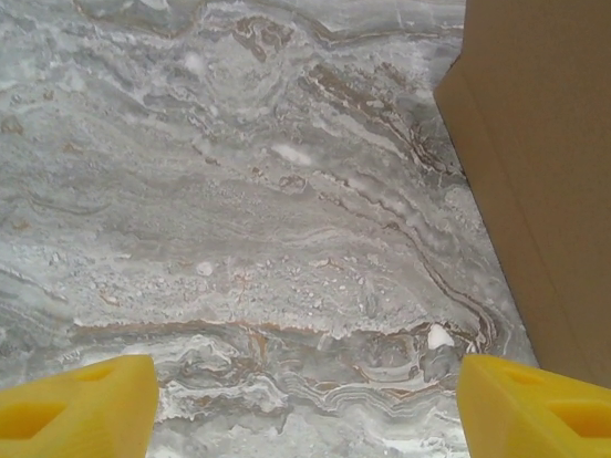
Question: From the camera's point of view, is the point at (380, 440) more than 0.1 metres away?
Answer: Yes

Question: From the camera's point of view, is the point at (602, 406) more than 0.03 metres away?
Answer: Yes

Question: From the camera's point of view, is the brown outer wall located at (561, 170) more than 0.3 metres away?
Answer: No

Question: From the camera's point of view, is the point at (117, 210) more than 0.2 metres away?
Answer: Yes

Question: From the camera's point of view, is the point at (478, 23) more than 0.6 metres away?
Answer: No

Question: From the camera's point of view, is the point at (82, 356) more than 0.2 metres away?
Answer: Yes

